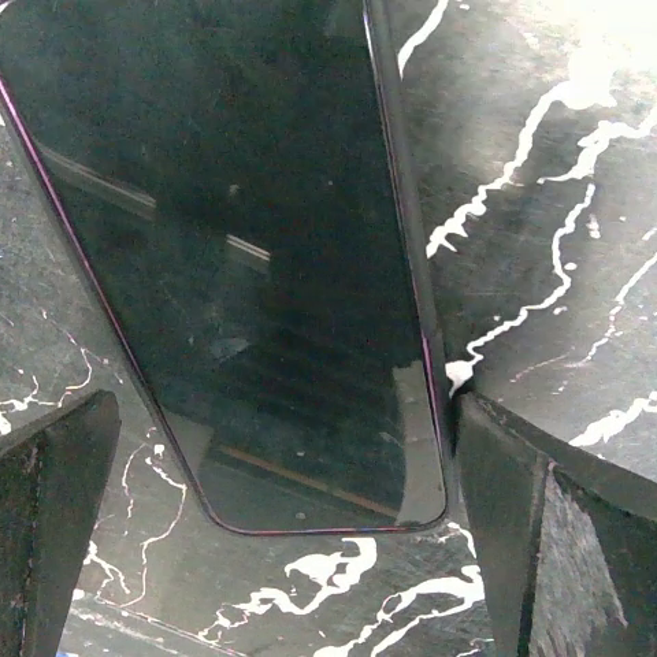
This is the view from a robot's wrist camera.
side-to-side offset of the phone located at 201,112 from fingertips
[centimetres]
left: 1.4
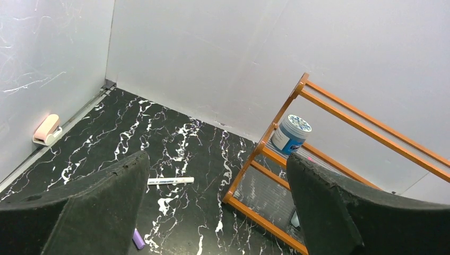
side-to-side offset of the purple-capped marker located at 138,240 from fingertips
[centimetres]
left: 13.9
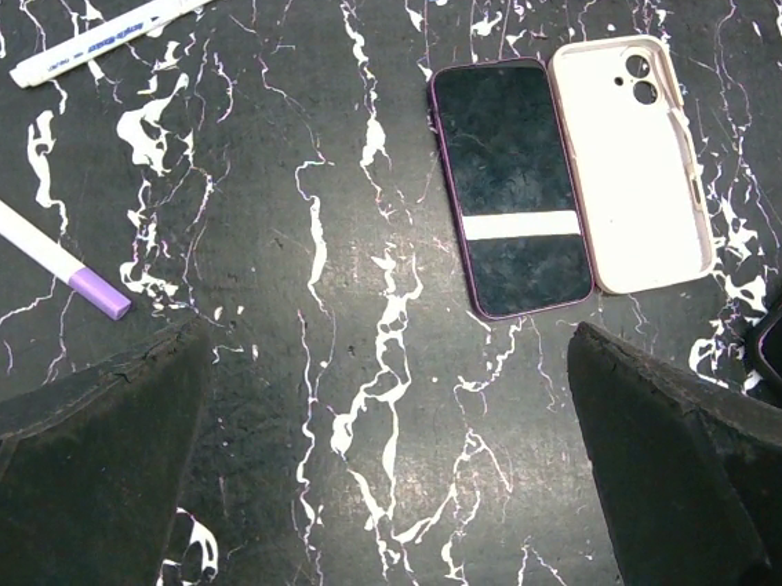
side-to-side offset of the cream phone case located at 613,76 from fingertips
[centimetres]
right: 13.4
